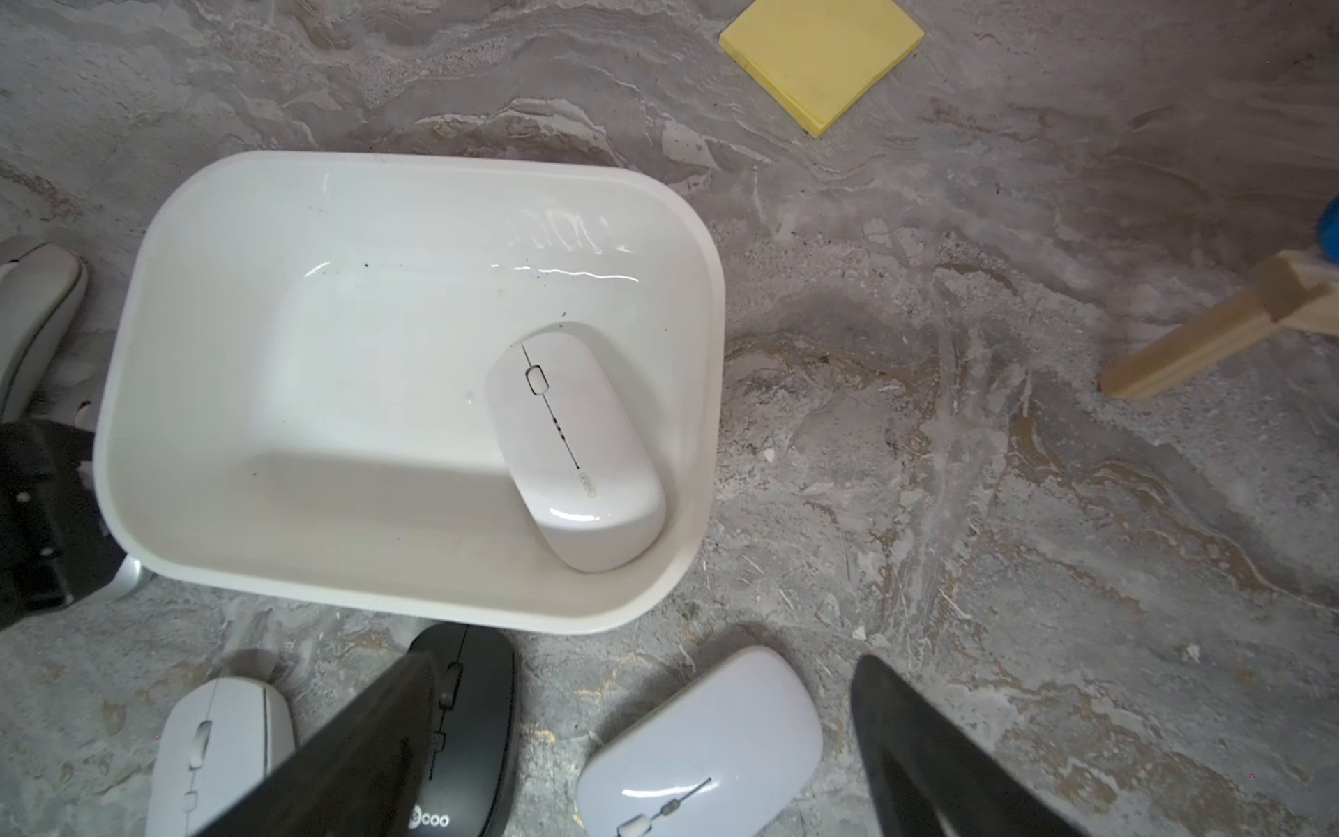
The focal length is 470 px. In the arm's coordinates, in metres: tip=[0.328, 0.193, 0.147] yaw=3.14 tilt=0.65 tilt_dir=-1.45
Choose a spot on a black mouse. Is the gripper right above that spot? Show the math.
Black mouse: pixel (467, 792)
Going straight down, the gripper lands at: (664, 605)
Offset right in the picture: about -0.084 m
Offset up in the picture: about -0.078 m
Picture right, in the arm's axes = (cos(yaw), sin(yaw)) = (cos(3.14), sin(3.14)) = (-1.000, 0.002)
Picture up, in the arm's axes = (-sin(yaw), cos(yaw)) = (-0.002, -1.000)
Move = offset right * picture right + offset up * picture up = -0.084 * (-1.000, 0.002) + (-0.078) * (-0.002, -1.000) = (0.084, 0.078) m
Goal = tip + move = (0.328, 0.193) + (0.084, 0.078) = (0.412, 0.271) m
Distance to move = sqrt(0.084^2 + 0.078^2) = 0.115 m
Lined up (within 0.02 m)? 0.115 >= 0.02, so no
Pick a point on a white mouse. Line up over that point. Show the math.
White mouse: pixel (579, 463)
Going straight down, the gripper lands at: (664, 605)
Offset right in the picture: about -0.040 m
Offset up in the picture: about 0.049 m
Picture right, in the arm's axes = (cos(yaw), sin(yaw)) = (cos(3.14), sin(3.14)) = (-1.000, 0.002)
Picture up, in the arm's axes = (-sin(yaw), cos(yaw)) = (-0.002, -1.000)
Move = offset right * picture right + offset up * picture up = -0.040 * (-1.000, 0.002) + 0.049 * (-0.002, -1.000) = (0.040, -0.049) m
Goal = tip + move = (0.328, 0.193) + (0.040, -0.049) = (0.368, 0.144) m
Distance to move = sqrt(0.040^2 + (-0.049)^2) = 0.063 m
Already lined up (within 0.02 m)? 0.063 >= 0.02, so no
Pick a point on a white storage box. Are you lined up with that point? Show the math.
White storage box: pixel (337, 286)
Going straight down, the gripper lands at: (664, 605)
Offset right in the picture: about -0.177 m
Offset up in the picture: about 0.138 m
Picture right, in the arm's axes = (cos(yaw), sin(yaw)) = (cos(3.14), sin(3.14)) = (-1.000, 0.002)
Picture up, in the arm's axes = (-sin(yaw), cos(yaw)) = (-0.002, -1.000)
Move = offset right * picture right + offset up * picture up = -0.177 * (-1.000, 0.002) + 0.138 * (-0.002, -1.000) = (0.177, -0.138) m
Goal = tip + move = (0.328, 0.193) + (0.177, -0.138) = (0.505, 0.055) m
Distance to move = sqrt(0.177^2 + (-0.138)^2) = 0.224 m
Lined up (within 0.02 m)? 0.224 >= 0.02, so no
